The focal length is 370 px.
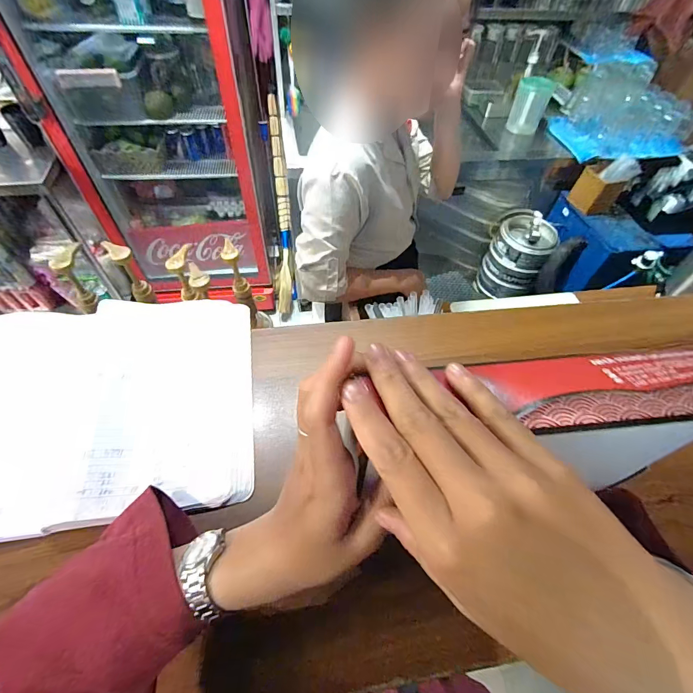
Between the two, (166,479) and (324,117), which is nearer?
(166,479)

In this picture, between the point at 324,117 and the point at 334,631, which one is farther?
the point at 324,117

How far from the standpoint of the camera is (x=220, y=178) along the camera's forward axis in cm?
157.6

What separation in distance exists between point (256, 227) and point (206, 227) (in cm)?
25.0

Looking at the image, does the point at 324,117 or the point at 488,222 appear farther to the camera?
the point at 488,222

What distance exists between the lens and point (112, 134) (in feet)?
4.46

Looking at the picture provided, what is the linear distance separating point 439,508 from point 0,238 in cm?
197.2

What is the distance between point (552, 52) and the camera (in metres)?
1.60

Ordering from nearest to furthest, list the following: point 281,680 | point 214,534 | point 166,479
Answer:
point 214,534
point 281,680
point 166,479

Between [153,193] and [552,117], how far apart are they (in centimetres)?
170.9

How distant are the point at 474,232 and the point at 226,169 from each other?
3.660 ft

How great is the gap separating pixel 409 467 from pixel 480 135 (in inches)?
73.36

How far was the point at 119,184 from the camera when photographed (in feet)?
4.83

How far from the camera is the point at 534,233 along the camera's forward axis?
1.46m

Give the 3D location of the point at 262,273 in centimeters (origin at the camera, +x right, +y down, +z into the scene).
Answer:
(-40.6, -35.3, 177.1)

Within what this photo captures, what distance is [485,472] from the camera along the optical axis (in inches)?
5.55

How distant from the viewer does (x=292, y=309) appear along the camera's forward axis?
194.9 cm

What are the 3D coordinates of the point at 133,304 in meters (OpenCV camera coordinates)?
(-0.254, -0.050, 0.440)

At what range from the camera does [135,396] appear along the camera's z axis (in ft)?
1.25

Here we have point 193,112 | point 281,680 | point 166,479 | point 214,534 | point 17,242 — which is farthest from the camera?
point 17,242

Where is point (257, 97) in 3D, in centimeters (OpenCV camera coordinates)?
(-38.2, -106.8, 158.3)

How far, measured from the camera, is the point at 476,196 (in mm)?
1586

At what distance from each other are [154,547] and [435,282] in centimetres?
156.0
